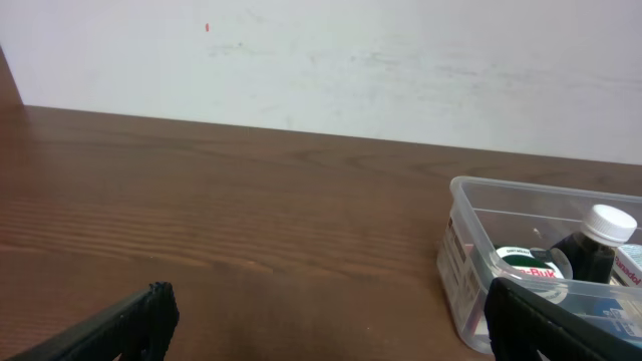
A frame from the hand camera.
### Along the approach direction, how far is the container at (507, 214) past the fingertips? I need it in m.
0.210

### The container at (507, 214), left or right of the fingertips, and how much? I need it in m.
0.185 to the right

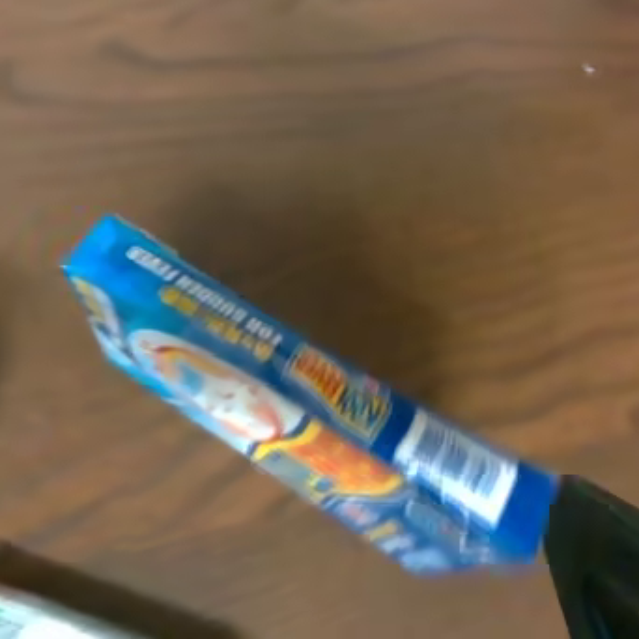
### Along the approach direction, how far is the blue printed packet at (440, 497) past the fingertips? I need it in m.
0.064

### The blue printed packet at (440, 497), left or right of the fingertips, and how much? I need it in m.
0.056 to the right

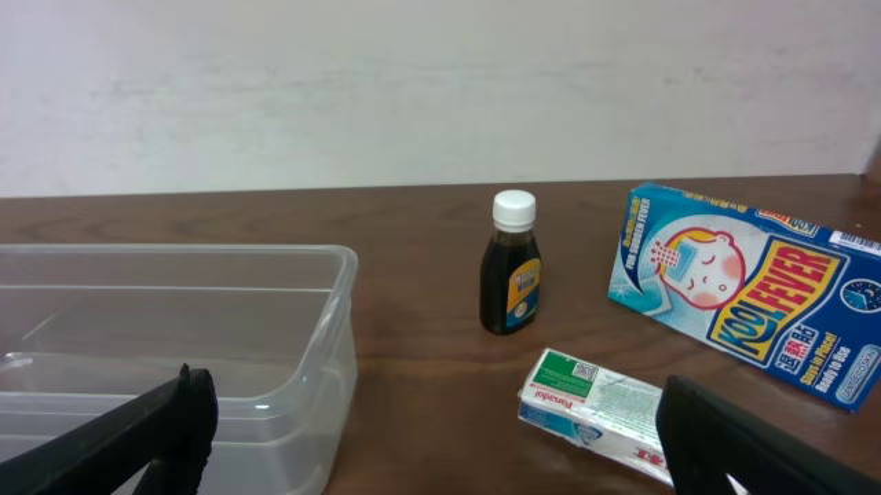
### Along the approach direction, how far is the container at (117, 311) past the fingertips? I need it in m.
0.213

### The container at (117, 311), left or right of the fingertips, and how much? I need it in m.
0.245 to the left

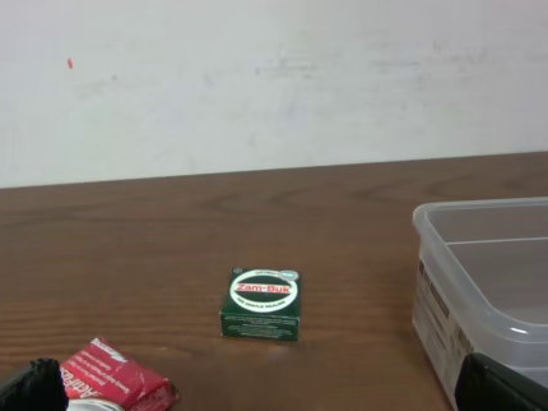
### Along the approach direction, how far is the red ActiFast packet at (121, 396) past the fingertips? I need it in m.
0.108

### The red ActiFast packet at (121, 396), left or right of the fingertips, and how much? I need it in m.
0.077 to the left

